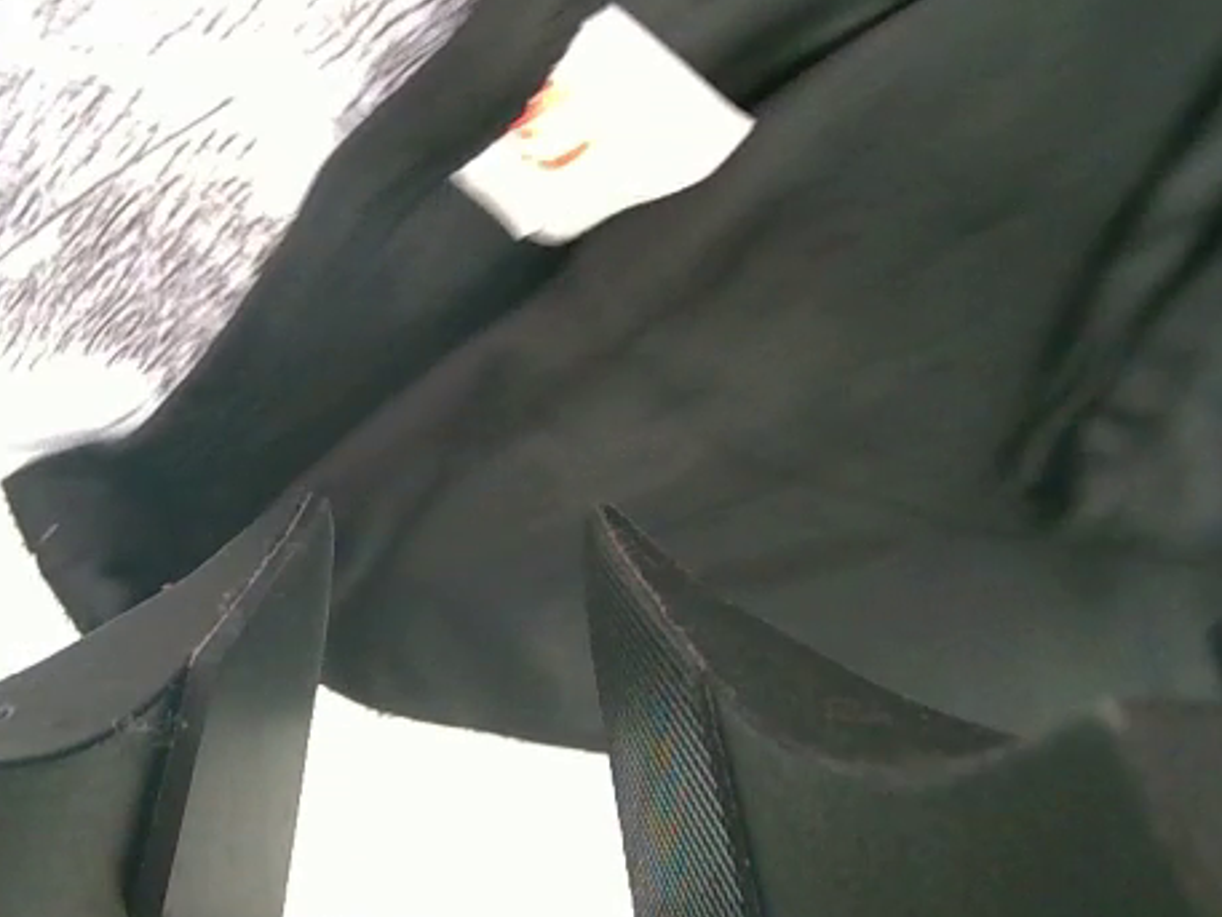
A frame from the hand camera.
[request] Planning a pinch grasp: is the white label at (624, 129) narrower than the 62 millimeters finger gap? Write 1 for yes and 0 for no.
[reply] 1
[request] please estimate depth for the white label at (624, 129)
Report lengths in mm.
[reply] Close to 139 millimeters.
